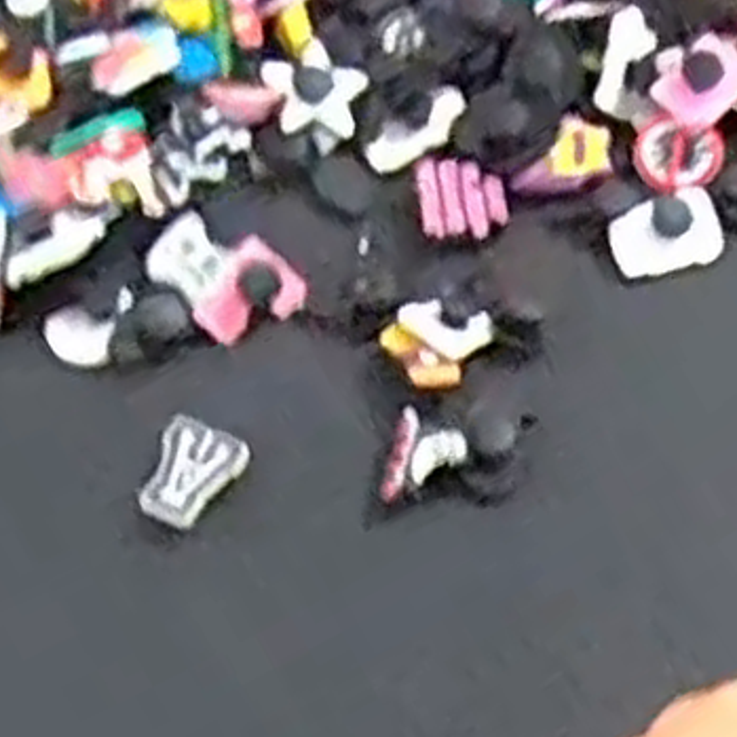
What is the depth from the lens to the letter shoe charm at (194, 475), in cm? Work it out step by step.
Edge pixels: (213, 426), (169, 531)
Physical size parallel to the image plane ≈ 2.8 cm
Apparent size = √((213 − 169)² + (531 − 426)²) = 114 px
Focal length ≈ 1430 px
Distance = focal length × physical size / apparent size = 1430 × 2.8 / 114 = 35.1 cm
